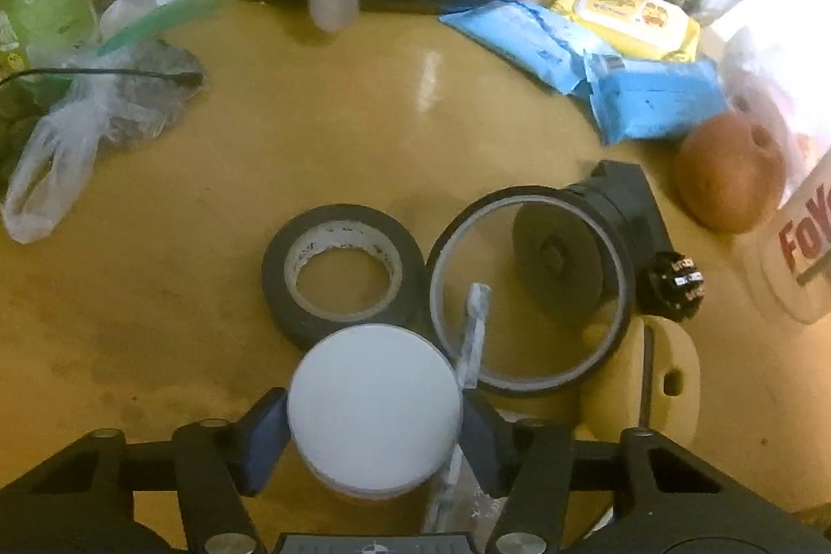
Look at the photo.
- Depth estimate for the wooden table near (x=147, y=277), please.
A) 23 centimetres
B) 5 centimetres
C) 11 centimetres
D) 50 centimetres
- A
- Depth estimate for the white round container, please.
A) 21 centimetres
B) 14 centimetres
C) 32 centimetres
D) 9 centimetres
- B
- Depth estimate for the black tape roll, please.
A) 12 centimetres
B) 24 centimetres
- B
- Depth estimate for the brown fruit, please.
A) 23 centimetres
B) 76 centimetres
C) 13 centimetres
D) 42 centimetres
- A
- From this photo, how wide is the white round container?
A) 3 centimetres
B) 2 centimetres
C) 8 centimetres
D) 5 centimetres
- D
